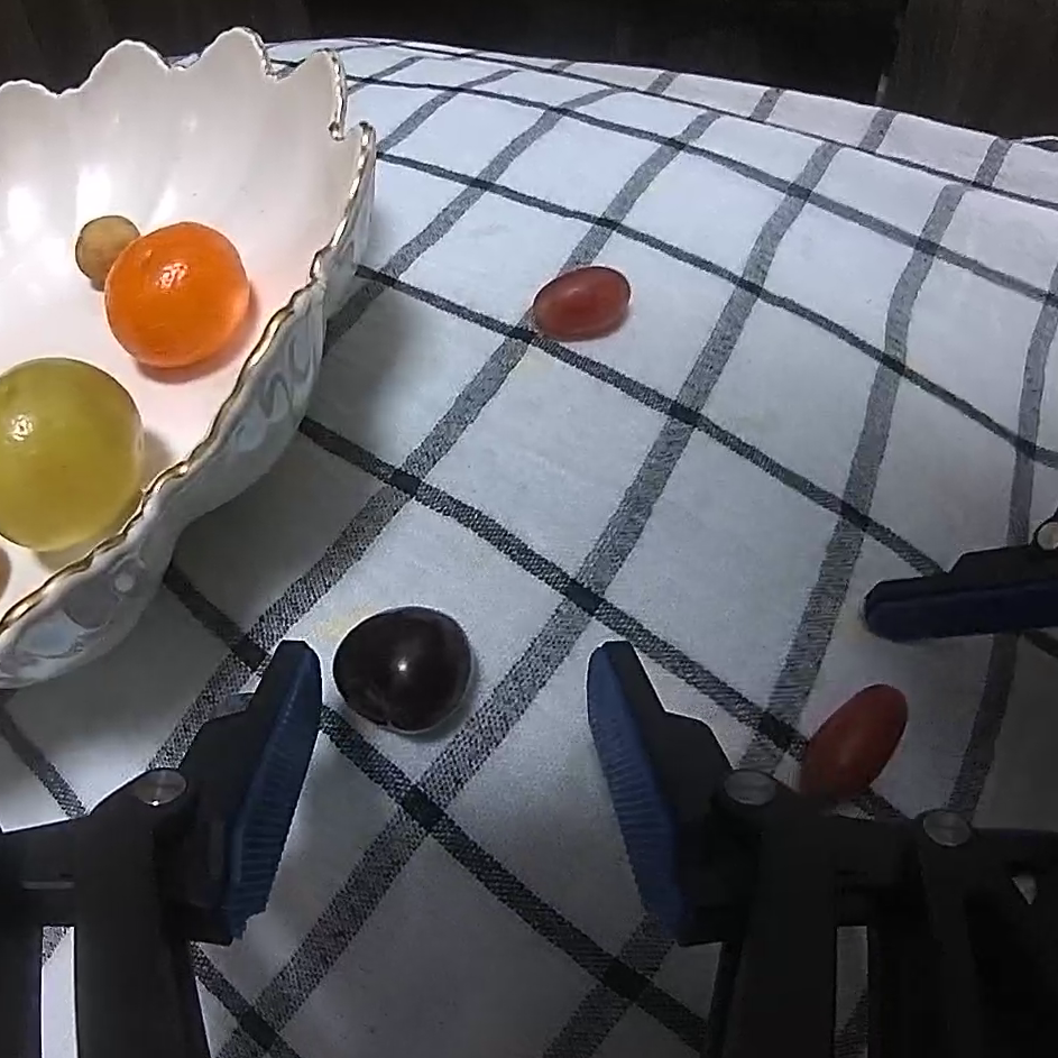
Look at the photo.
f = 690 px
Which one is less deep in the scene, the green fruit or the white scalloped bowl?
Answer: the green fruit
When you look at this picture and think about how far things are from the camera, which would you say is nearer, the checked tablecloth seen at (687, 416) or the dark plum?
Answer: the dark plum
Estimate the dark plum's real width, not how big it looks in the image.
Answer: around 2.7 cm
